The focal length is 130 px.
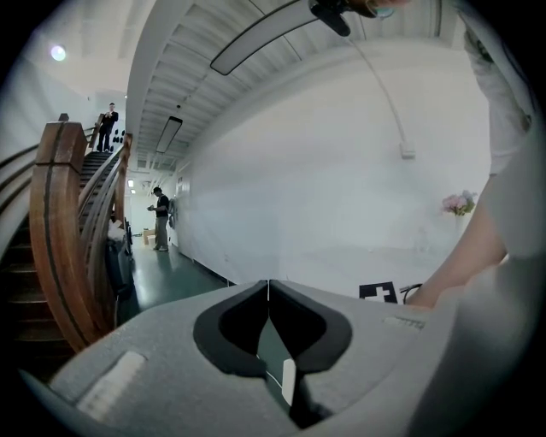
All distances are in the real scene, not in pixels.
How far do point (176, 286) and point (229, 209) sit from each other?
52.94 inches

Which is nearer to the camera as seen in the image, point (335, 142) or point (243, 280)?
point (335, 142)

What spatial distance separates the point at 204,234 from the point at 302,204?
1675 mm

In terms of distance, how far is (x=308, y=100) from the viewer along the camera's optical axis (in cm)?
86.2

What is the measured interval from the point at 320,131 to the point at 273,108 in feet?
2.058

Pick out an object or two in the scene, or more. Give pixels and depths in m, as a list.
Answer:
- hallway (180, 278): 1.658 m

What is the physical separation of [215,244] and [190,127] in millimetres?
2215

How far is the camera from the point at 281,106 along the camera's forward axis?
101.4 cm

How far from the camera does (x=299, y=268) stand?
3.299 ft

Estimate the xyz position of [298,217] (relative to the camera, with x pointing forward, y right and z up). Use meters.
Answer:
(0.996, 0.200, 0.007)

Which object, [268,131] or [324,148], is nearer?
[324,148]

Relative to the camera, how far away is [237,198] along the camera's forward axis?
55.14 inches

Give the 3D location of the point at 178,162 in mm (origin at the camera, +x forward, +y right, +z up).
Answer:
(2871, -2578, 1512)

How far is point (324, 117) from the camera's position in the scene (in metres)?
0.811

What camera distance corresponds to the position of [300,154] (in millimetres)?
953

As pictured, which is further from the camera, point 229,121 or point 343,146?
point 229,121

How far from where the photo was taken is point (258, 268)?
127.1cm

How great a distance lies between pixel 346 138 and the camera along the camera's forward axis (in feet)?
2.432
